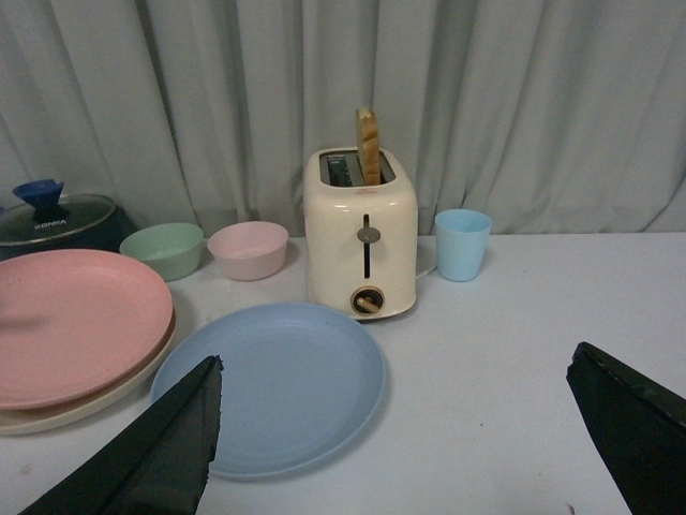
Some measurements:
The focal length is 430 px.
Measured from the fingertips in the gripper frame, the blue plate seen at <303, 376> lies 5.0 centimetres to the left, 25.3 centimetres down and 24.8 centimetres forward.
